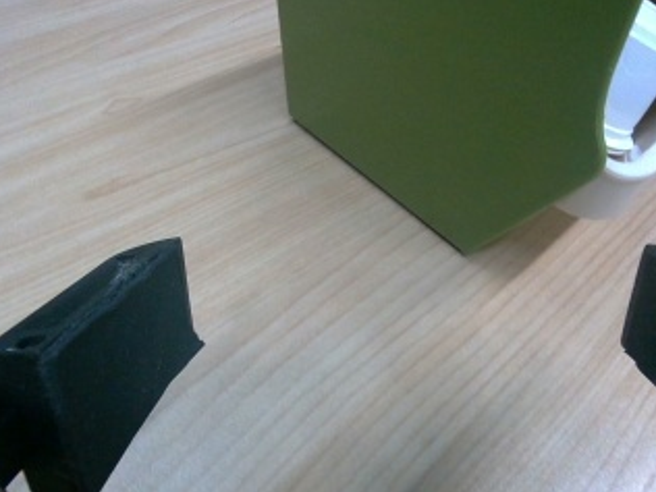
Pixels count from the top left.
How far away does the point at 324,63 sit from the point where this was shot? -> around 189 mm
Can you tell if the point at 138,347 is closer to the camera than the point at 194,28? -> yes
Tell me how far into the scene the point at 270,372 sits, measured from the camera. -> around 151 mm
Give me the direct distance from the point at 111,299 to the point at 270,372. -> around 88 mm
Camera distance of the point at 401,345? -> around 155 mm
Give me the depth of the point at 111,299. -> around 71 mm
What's the distance to the point at 121,466 from the camera position? -> around 135 mm
Checking: how far is the point at 194,28 from the point at 121,466? -> around 267 mm
